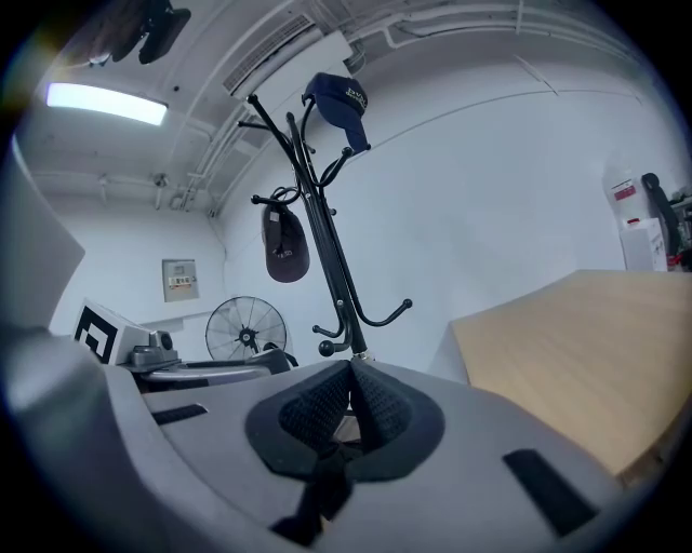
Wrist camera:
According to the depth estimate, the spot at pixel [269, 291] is 5.5 ft from the camera.
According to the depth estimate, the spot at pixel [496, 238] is 2.7 ft from the camera.
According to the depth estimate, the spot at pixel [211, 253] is 6.5 ft from the camera.
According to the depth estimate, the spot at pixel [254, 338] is 4.8 ft from the camera.
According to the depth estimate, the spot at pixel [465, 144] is 2.8 ft from the camera.
